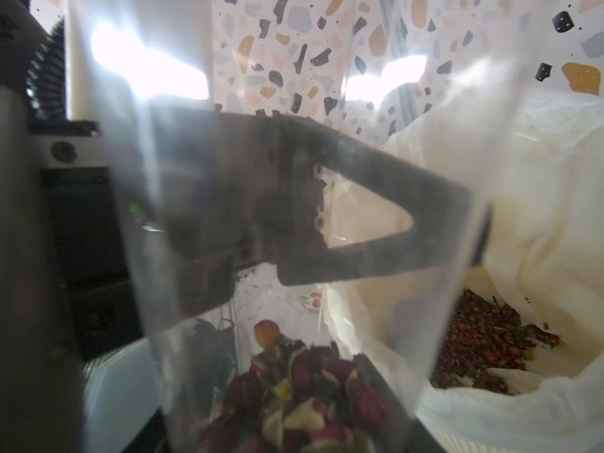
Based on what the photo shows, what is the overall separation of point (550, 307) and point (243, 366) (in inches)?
16.39

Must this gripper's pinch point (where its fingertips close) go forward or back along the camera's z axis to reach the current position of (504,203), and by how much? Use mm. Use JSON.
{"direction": "forward", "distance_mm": 220}

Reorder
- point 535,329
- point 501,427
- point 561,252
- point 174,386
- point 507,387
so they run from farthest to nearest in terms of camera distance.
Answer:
point 535,329 → point 507,387 → point 561,252 → point 501,427 → point 174,386

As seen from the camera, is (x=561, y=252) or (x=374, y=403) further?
(x=561, y=252)

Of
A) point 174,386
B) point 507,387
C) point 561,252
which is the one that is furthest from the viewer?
point 507,387

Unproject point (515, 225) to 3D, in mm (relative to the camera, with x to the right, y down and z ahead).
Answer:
(247, -2, 317)

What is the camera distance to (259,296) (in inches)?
3.18

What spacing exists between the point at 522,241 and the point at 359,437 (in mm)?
351

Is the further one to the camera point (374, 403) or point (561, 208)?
point (561, 208)

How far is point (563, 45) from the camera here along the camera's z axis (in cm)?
42.6

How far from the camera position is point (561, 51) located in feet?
1.421

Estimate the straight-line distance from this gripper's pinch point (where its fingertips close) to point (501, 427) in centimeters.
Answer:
9.9

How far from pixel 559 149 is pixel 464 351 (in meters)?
0.273

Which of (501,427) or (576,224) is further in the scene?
(576,224)

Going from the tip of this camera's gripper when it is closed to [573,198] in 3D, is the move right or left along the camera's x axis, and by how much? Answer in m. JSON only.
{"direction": "right", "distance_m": 0.247}

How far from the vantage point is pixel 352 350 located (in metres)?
0.153

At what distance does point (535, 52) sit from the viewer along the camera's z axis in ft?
1.498

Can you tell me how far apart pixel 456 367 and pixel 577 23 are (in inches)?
19.55

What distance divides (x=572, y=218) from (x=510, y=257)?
0.330 ft

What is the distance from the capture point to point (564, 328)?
334 mm

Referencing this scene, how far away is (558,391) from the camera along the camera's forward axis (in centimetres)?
11.7

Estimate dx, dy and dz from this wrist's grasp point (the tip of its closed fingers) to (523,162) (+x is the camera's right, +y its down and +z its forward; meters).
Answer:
(0.228, -0.110, 0.177)

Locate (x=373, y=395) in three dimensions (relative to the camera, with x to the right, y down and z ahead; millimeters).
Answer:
(22, 49, 81)

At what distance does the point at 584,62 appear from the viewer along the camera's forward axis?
41.9 centimetres

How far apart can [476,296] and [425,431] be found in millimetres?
436

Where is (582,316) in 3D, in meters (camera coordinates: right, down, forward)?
(0.307, 0.092, 0.306)

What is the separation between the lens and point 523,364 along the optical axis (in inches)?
13.85
